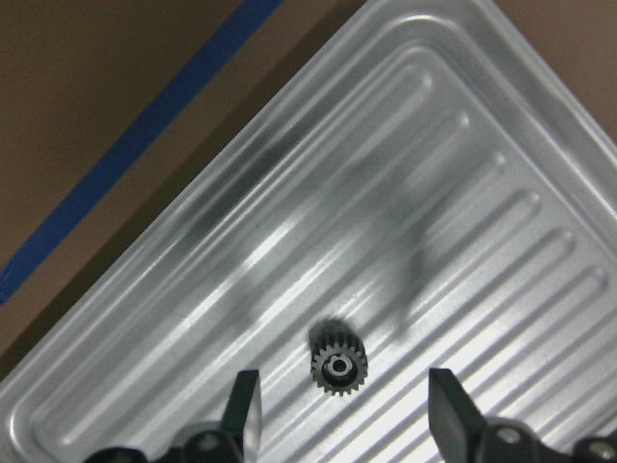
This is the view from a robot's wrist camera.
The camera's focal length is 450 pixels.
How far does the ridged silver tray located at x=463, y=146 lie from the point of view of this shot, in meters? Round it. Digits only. 0.16
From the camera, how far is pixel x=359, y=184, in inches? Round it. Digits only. 7
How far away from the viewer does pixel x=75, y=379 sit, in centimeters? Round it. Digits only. 18
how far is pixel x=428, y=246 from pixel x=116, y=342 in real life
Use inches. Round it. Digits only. 5
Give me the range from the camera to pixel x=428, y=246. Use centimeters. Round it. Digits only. 17
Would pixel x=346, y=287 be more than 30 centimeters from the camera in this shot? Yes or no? no
